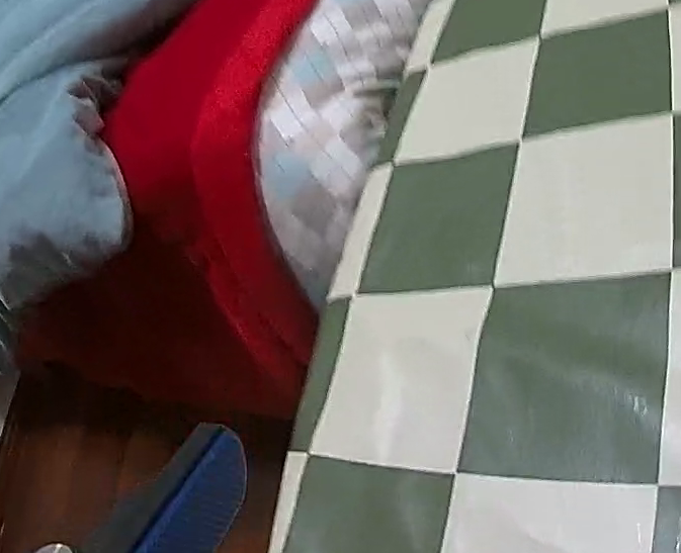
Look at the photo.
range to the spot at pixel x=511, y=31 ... 335 mm
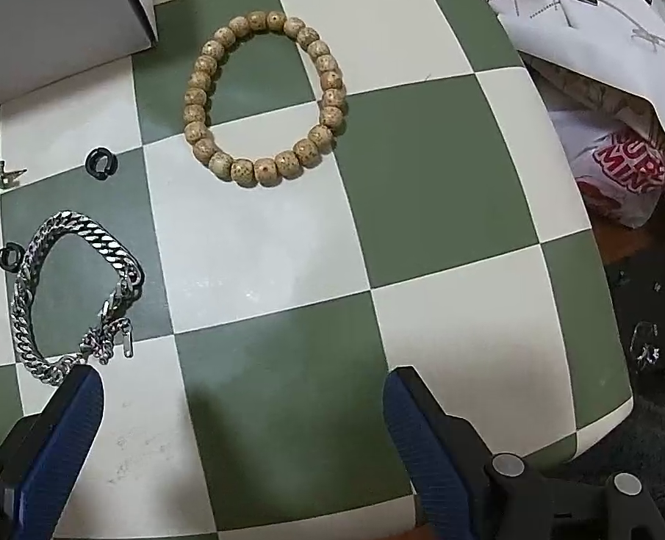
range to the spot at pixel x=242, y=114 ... 177 mm
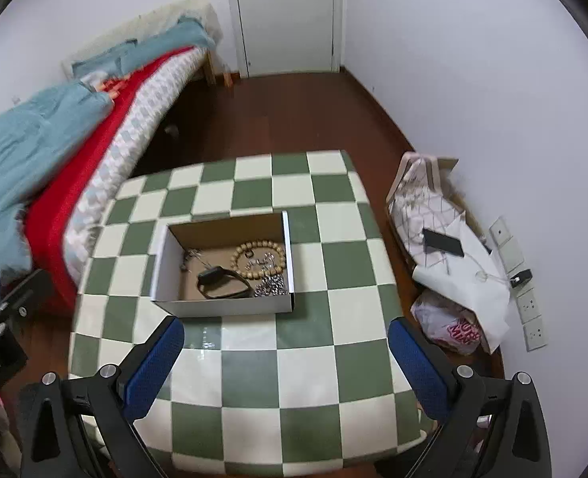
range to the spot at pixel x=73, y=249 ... 382 mm
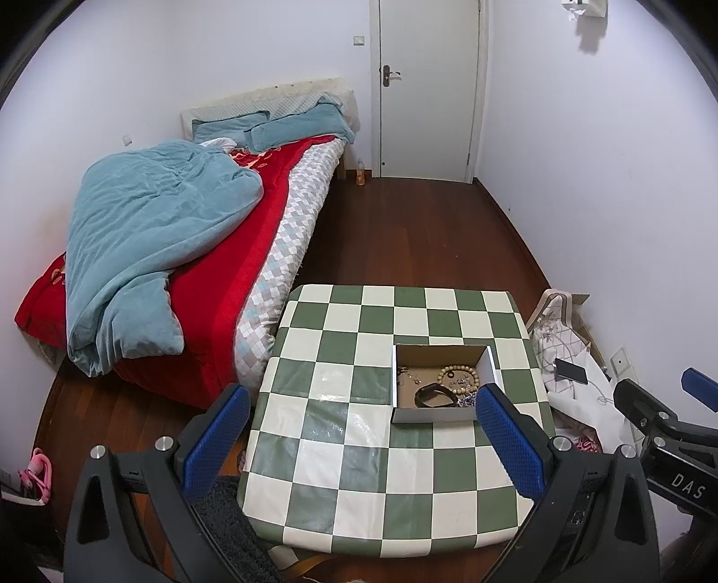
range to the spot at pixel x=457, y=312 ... 612 mm
